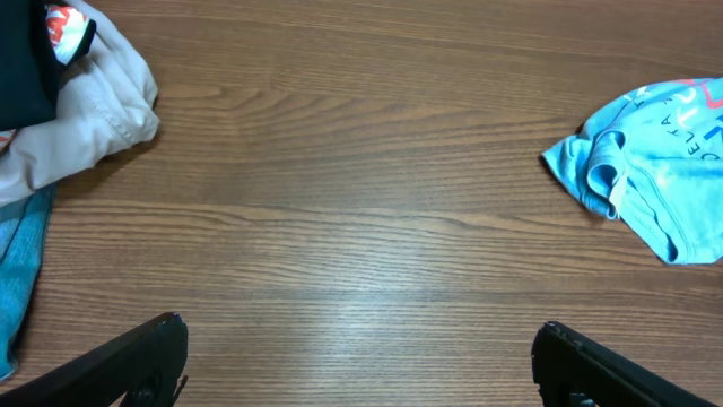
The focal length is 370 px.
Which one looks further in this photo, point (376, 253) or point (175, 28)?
point (175, 28)

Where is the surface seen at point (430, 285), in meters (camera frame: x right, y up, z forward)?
(0.059, -0.070, 0.318)

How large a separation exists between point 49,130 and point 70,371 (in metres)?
0.257

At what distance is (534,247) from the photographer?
0.346 meters

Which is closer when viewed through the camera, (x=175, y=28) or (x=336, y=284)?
(x=336, y=284)

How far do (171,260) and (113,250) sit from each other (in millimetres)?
45

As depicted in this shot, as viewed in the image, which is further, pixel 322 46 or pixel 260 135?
pixel 322 46

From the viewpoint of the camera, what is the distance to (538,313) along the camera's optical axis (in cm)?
32.3

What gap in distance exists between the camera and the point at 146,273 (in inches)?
11.27

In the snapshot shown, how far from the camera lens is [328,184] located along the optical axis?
0.336m

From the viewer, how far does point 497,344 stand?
30.8 cm

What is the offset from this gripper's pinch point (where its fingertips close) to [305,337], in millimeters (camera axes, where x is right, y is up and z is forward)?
(-44, -71, 192)

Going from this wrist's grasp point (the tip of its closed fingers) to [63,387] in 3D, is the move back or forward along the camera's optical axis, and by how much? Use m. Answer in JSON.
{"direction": "back", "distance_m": 0.037}

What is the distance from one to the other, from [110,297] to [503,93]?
1.384ft

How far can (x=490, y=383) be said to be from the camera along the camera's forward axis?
29.6cm

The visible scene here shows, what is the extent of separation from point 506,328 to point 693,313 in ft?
0.636

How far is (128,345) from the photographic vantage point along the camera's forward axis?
0.073 meters

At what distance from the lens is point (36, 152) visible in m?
0.247

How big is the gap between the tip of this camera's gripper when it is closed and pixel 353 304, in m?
0.212

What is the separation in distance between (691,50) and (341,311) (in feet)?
1.888

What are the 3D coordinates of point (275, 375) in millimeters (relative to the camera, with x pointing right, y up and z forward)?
(-66, -129, 274)

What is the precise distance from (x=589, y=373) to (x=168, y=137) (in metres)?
0.351

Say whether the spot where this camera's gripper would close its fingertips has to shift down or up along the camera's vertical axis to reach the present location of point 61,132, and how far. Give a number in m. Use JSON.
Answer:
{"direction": "up", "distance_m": 0.083}

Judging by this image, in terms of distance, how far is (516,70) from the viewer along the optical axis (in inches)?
16.72

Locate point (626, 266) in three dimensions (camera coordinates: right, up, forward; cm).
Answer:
(25.7, -6.0, 35.4)
